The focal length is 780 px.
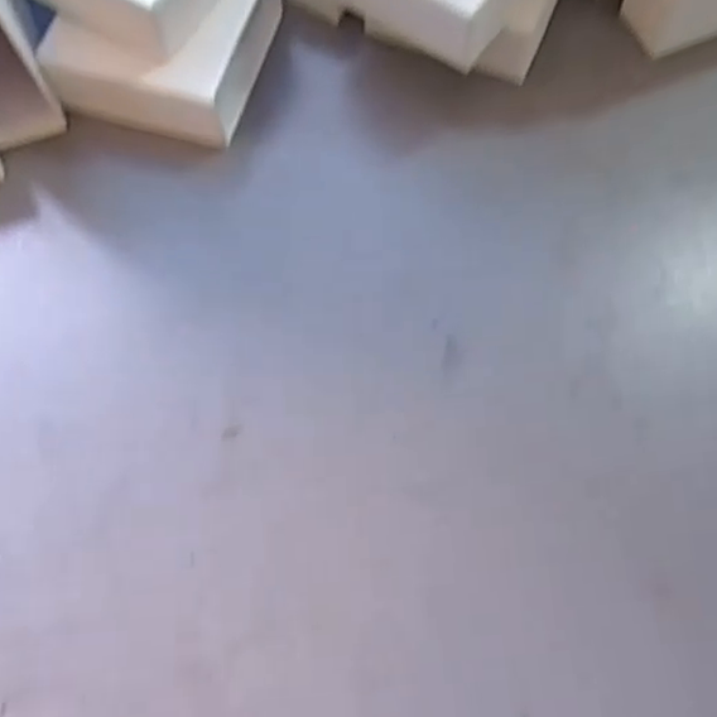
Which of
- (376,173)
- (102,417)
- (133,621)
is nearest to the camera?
(133,621)

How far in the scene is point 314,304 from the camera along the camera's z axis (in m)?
0.370

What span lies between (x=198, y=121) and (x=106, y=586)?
21.9 cm

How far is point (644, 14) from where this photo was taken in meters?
0.411

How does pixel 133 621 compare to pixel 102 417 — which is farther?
pixel 102 417

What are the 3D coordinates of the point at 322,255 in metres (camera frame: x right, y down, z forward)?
(-0.017, -0.050, 0.381)

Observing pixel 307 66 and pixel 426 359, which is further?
pixel 307 66

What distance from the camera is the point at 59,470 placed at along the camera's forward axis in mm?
349

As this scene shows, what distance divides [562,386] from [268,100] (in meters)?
0.219

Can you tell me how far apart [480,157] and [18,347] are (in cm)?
24.2

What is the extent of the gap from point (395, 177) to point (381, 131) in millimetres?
30

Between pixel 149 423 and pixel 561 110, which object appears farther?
pixel 561 110

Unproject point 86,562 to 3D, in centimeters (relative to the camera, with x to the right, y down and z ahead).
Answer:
(-11.3, 8.6, 33.4)

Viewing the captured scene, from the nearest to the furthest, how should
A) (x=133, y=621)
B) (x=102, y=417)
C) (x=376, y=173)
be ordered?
(x=133, y=621), (x=102, y=417), (x=376, y=173)

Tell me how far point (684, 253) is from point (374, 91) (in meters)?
0.185

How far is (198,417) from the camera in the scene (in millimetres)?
353

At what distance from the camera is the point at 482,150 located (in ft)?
1.317

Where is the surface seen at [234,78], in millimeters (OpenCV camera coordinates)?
(-64, -146, 415)

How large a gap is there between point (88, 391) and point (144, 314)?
0.143 ft

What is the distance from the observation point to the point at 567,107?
41.0cm

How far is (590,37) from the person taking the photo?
424 millimetres

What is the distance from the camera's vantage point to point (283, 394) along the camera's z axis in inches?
13.88

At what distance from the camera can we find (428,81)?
0.424 m
